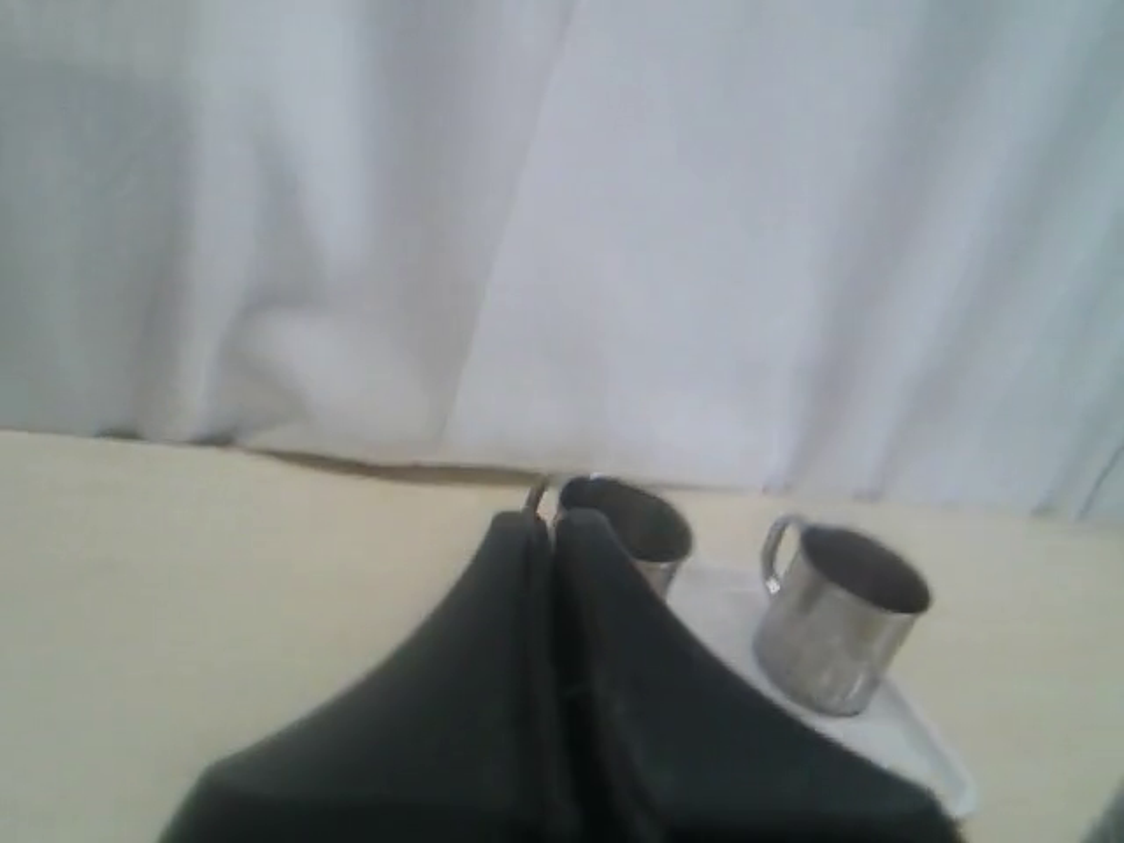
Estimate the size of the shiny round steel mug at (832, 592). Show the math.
Actual size: about 10.9 cm
Edges: (776, 684), (868, 537)
Size in pixels = sqrt((868 - 776)^2 + (684 - 537)^2) = 173 px
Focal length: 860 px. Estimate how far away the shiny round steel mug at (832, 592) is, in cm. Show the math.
Distance = focal length * actual size / size in pixels = 860 * 10.9 / 173 = 54.2 cm
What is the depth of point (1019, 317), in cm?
73.6
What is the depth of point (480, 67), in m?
0.51
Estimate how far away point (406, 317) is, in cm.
57.5
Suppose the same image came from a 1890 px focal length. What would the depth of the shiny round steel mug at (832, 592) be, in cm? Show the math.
Distance = focal length * actual size / size in pixels = 1890 * 10.9 / 173 = 119.1 cm
